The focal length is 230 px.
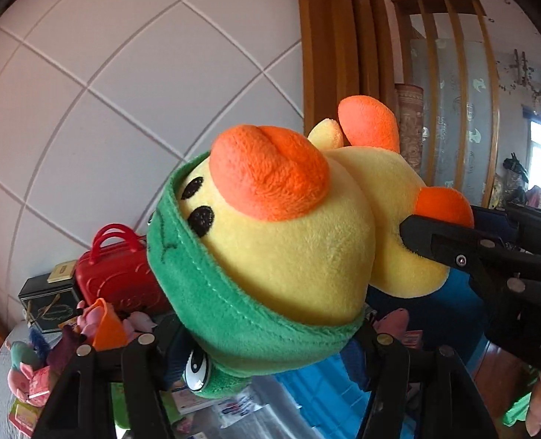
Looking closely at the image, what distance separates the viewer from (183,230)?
0.255 ft

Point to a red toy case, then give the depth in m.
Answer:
(116, 273), 0.486 m

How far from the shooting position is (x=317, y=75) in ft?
2.149

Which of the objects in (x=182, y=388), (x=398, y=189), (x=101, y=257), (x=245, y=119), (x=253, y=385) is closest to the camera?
(x=398, y=189)

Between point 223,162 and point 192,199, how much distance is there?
21 mm

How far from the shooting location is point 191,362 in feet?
0.285

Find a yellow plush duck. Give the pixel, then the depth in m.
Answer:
[301, 251], 0.071 m

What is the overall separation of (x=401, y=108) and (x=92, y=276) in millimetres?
1450

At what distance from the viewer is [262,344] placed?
0.226 ft

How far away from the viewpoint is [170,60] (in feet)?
1.688

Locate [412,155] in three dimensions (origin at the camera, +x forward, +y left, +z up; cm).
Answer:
(101.9, -75.9, 35.2)

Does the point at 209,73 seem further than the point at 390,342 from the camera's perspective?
Yes

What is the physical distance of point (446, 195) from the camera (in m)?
0.088

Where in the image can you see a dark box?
[45, 303]

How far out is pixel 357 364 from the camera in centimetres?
7.0

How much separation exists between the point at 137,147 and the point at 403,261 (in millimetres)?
693

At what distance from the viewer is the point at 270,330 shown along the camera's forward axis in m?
0.066

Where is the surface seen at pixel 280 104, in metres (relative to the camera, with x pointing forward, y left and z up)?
(0.748, -0.039, 0.417)

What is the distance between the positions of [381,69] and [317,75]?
37.8 centimetres

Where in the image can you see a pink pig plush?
(27, 373)
